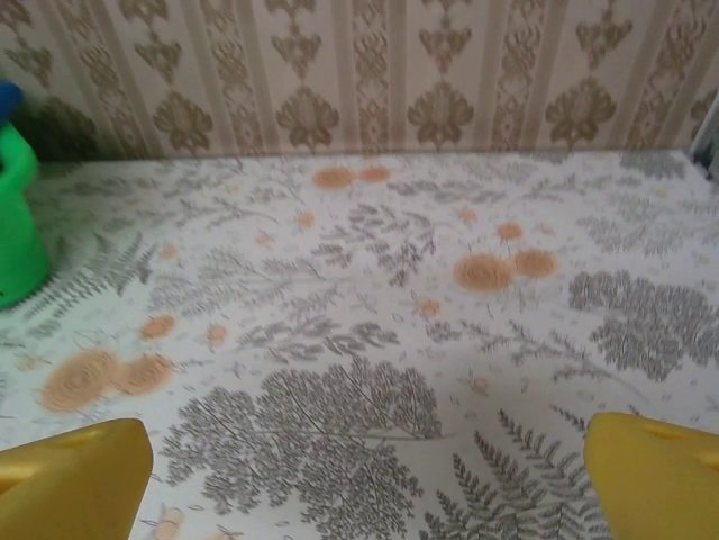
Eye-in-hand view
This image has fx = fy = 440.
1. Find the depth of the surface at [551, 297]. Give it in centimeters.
30.2 centimeters
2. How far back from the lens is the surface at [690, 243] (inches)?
13.1 inches
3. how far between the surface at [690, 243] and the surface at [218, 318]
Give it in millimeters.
357 millimeters
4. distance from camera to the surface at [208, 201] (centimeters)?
41.1 centimeters
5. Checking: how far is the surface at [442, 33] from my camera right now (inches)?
15.9 inches
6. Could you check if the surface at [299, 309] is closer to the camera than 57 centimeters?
Yes
